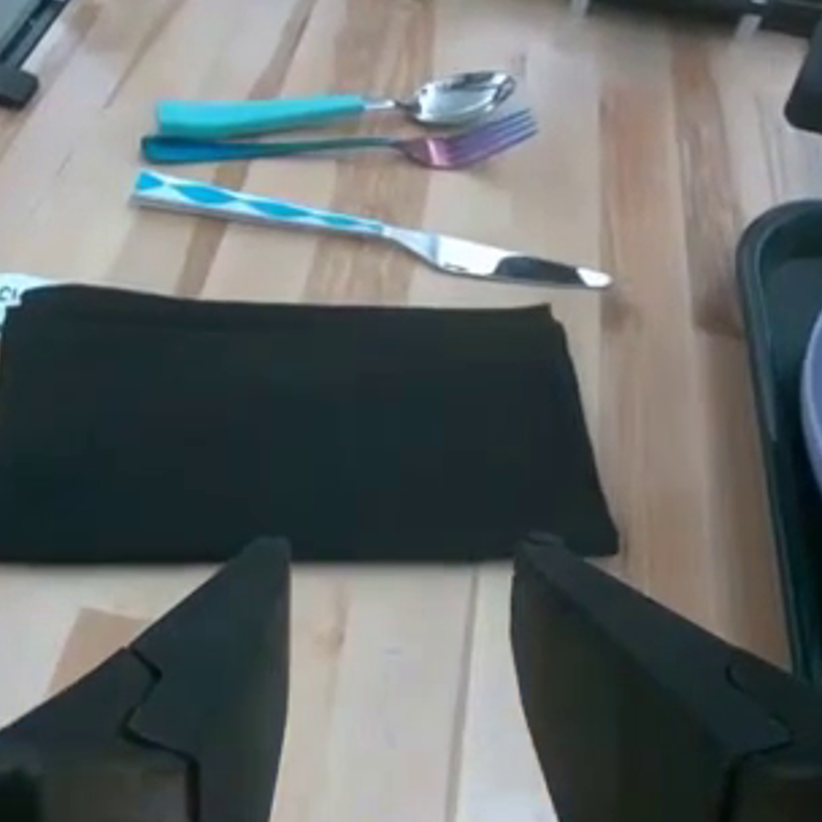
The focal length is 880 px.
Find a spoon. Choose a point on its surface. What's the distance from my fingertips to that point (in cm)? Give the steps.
Where the fingertips would meet: pixel (401, 567), depth ~ 10.9 cm
Spoon: pixel (461, 98), depth ~ 46.5 cm
Forward = object depth - fingertip depth = 46.5 - 10.9 = 35.6 cm
Right of the fingertips ~ 6.6 cm
Down from the fingertips ~ -18.8 cm
Distance = sqrt(forward**2 + right**2 + down**2) = sqrt(35.6**2 + 6.6**2 + (-18.8)**2) = 40.8 cm
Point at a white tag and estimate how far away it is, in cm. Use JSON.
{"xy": [9, 282], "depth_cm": 38.1}
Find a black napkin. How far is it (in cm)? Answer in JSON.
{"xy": [352, 428], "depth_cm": 34.5}
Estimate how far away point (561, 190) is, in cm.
45.2
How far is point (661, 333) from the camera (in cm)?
39.6
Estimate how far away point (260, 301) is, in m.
0.389
